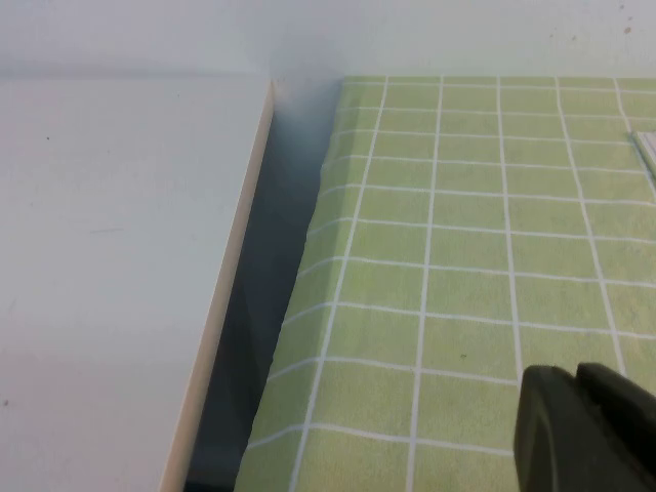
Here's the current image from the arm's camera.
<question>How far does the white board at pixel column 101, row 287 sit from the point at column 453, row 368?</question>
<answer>20.2 centimetres.</answer>
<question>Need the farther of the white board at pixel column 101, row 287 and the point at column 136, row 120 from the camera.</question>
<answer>The point at column 136, row 120.</answer>
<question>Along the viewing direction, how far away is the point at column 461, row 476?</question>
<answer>25.8 centimetres.</answer>
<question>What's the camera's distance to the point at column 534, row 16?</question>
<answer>51.8 centimetres.</answer>
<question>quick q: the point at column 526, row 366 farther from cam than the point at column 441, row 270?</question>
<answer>No.</answer>
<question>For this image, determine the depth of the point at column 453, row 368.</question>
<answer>30.1 centimetres.</answer>
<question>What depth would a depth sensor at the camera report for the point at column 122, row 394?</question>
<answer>29.8 centimetres.</answer>
